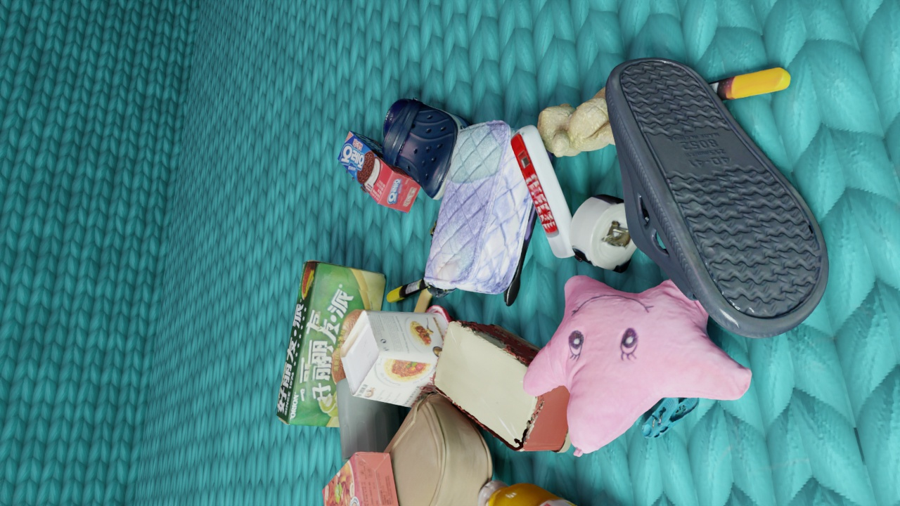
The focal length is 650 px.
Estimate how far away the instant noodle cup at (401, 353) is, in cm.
78.0
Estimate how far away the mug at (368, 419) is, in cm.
88.2
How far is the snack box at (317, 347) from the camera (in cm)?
96.6
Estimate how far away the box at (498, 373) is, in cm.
66.2
